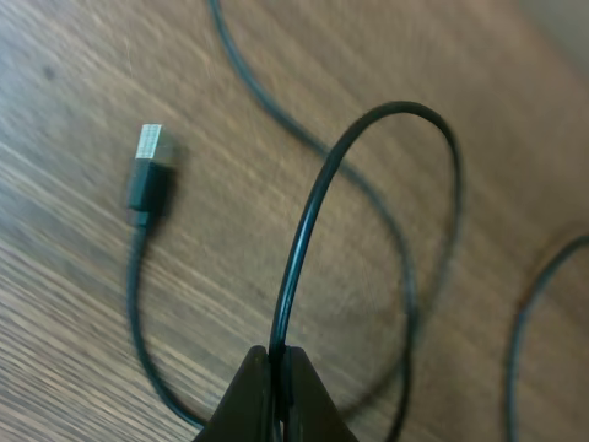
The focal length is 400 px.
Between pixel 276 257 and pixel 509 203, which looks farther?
pixel 509 203

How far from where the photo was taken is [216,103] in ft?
0.499

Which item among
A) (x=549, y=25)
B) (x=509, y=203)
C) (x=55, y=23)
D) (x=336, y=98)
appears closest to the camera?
(x=55, y=23)

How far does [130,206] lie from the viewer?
136 millimetres

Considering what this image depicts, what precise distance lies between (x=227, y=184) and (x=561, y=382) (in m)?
0.197

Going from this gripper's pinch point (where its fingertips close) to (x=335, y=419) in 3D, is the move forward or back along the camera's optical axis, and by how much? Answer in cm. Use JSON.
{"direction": "back", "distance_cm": 3.3}

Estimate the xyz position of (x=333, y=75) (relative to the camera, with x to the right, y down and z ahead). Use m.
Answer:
(0.017, -0.063, 0.173)

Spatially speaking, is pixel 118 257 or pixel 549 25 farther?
pixel 549 25

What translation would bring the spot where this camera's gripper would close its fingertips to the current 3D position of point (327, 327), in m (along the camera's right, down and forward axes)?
(0.017, 0.008, 0.066)

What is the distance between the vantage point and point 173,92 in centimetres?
14.6

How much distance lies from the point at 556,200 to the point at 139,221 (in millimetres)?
213

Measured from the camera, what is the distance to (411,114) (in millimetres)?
188

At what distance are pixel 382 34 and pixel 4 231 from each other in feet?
0.566

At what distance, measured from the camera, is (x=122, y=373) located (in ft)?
0.427

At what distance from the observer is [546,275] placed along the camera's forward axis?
211mm

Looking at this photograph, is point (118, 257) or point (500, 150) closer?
point (118, 257)

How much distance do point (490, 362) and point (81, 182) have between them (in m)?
0.192

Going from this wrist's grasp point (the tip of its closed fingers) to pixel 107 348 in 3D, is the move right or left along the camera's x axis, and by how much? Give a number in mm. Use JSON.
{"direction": "left", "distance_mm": 58}

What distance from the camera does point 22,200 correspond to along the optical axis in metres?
0.124

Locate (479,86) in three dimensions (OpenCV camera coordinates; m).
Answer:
(0.094, -0.069, 0.206)

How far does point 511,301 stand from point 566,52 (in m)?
0.151

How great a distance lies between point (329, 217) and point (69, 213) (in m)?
0.096

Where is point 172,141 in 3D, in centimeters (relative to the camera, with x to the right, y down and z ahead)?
(-4.5, -2.9, 14.4)

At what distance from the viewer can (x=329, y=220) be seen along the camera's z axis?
0.166 meters

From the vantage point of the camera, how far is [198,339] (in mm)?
141

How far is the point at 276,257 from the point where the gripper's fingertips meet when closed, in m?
0.064

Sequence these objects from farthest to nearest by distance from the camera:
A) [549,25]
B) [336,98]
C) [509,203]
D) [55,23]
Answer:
1. [549,25]
2. [509,203]
3. [336,98]
4. [55,23]
